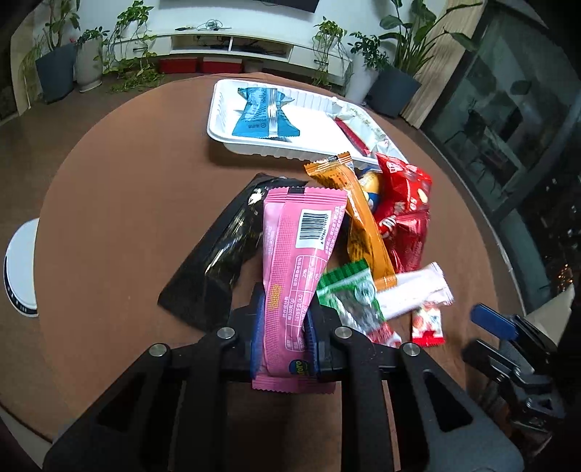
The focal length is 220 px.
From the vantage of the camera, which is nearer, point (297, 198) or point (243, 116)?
point (297, 198)

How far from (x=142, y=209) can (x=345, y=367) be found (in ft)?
0.628

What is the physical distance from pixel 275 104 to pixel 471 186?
9.505 ft

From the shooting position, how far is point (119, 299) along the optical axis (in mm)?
122

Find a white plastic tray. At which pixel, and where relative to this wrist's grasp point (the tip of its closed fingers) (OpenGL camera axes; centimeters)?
(287, 149), offset (0.2, 12.6, -10.2)

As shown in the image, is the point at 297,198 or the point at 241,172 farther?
the point at 241,172

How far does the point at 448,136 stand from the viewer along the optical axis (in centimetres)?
220.5

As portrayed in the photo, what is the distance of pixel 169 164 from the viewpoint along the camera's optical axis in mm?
204

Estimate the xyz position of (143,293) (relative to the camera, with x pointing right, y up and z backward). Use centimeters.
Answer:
(-10.0, -4.3, -13.1)

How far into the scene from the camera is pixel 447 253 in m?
0.257

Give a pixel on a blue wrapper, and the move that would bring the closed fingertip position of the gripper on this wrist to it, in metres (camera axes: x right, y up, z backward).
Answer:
(263, 116), offset (-0.026, 0.178, -0.120)

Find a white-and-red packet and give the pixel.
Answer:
[358,127]

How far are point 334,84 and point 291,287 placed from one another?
2.462 m

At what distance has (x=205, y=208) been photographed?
0.188 m

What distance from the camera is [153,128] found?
0.236m

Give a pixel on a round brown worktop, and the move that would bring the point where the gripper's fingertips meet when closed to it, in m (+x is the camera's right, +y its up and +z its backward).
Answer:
(120, 189), offset (-0.161, 0.077, -0.042)

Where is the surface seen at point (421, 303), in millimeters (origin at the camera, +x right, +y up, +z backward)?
(121, -63, -166)

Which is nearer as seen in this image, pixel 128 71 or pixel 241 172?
pixel 241 172

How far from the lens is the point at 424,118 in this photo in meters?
2.215

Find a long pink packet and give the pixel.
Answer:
(301, 254)

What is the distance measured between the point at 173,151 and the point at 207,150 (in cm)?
3.9

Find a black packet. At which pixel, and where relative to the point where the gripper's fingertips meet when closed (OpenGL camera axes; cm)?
(214, 261), offset (-4.2, 1.7, 0.0)

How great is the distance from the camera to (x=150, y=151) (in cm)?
21.0
